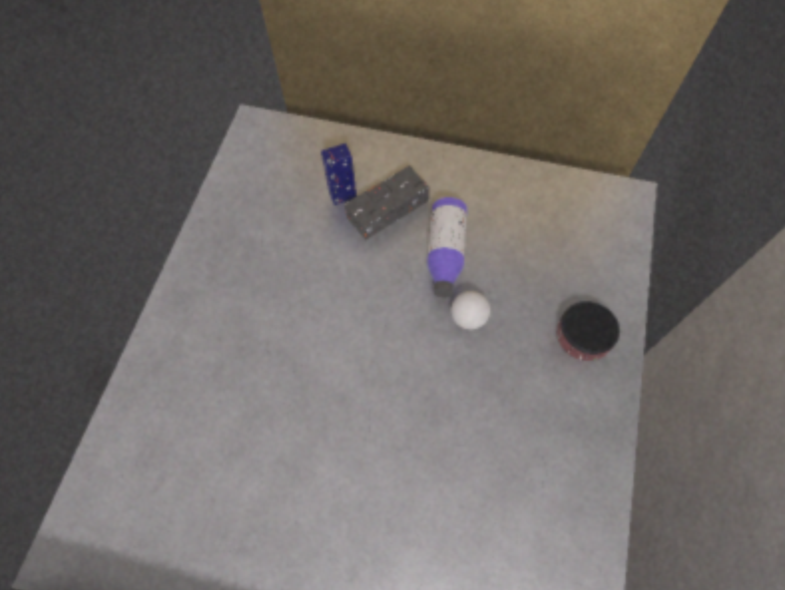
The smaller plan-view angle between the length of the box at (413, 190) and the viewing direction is 56 degrees.
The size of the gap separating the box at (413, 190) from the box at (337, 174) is 2.2 cm.
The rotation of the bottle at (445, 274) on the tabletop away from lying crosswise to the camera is 84 degrees.
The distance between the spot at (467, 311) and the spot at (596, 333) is 18.9 cm.
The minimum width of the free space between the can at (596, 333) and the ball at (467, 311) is 10.3 cm.
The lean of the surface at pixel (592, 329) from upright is 90 degrees.
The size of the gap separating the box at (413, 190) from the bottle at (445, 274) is 2.8 cm.
